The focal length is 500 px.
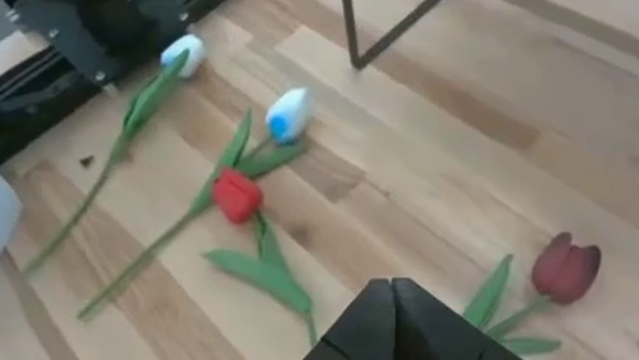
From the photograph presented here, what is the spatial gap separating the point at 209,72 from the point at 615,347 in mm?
435

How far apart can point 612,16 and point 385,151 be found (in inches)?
8.00

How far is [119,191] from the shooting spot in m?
0.460

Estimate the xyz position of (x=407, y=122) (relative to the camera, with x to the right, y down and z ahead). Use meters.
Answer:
(0.079, -0.050, 0.442)

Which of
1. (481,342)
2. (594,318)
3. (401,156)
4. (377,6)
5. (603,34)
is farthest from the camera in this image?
(377,6)

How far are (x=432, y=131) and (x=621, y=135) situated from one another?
15.3 centimetres

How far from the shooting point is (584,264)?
0.311 meters

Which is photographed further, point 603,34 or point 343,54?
point 343,54

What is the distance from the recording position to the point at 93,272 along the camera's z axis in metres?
0.417

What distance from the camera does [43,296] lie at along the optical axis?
1.358 ft

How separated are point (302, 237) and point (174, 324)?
0.118 m

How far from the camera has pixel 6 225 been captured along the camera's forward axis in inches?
17.67

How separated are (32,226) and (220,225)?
180 mm

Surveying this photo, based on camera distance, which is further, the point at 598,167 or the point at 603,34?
the point at 598,167

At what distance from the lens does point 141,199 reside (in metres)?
0.451

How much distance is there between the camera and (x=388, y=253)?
0.376 meters

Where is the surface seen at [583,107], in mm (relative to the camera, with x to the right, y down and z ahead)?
(225, -62, 415)

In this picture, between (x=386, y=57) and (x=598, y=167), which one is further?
(x=386, y=57)

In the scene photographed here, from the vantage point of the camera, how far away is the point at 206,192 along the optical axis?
435mm

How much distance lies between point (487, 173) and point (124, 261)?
0.308 meters

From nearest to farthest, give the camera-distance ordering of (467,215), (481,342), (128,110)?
(481,342), (467,215), (128,110)

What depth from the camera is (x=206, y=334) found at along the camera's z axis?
368mm

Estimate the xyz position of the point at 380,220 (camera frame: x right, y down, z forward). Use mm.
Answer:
(49, 32, 393)
